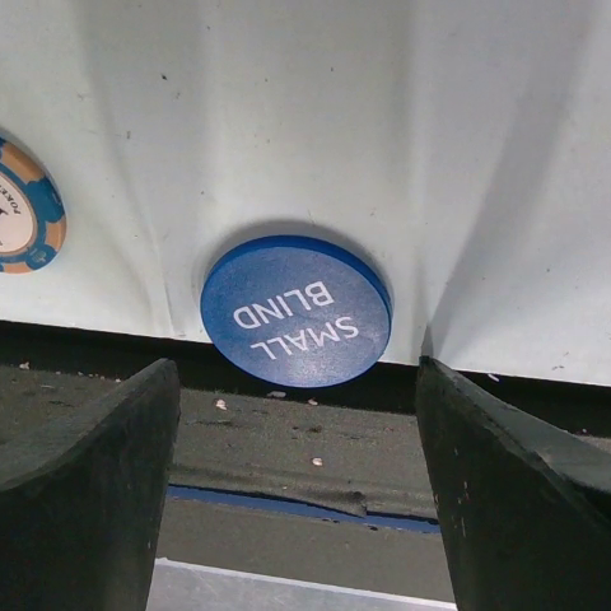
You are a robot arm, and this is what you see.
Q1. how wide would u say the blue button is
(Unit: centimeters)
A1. 4.7cm.

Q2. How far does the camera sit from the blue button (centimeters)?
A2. 13.7cm.

